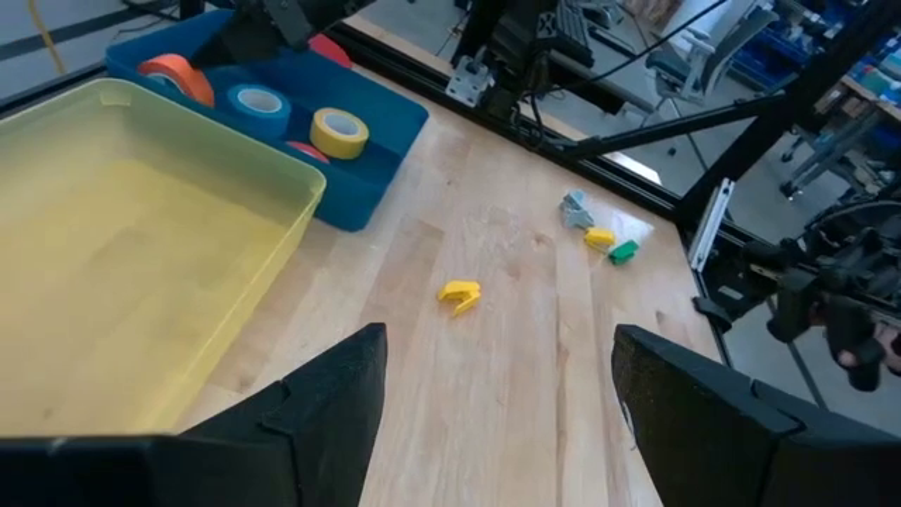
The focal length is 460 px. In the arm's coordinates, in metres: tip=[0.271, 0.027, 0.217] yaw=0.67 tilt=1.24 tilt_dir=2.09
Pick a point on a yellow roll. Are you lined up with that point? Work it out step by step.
Yellow roll: at (341, 133)
Spot straight below the gripper: below the image
Offset right in the image ≈ -0.069 m
Offset up in the image ≈ 0.391 m
Image right, in the arm's axes = (cos(yaw), sin(yaw)) = (cos(0.67), sin(0.67)) = (0.784, 0.621)
Image up, in the arm's axes = (-sin(yaw), cos(yaw)) = (-0.621, 0.784)
Move = offset right × image right + offset up × image up = -0.069 × (0.784, 0.621) + 0.391 × (-0.621, 0.784) = (-0.297, 0.264) m
New position = tip + move = (0.271, 0.027) + (-0.297, 0.264) = (-0.026, 0.291) m
Length of the move = √((-0.297)² + 0.264²) = 0.397 m
Lined up (within 0.02 m)? 0.397 ≥ 0.02, so no
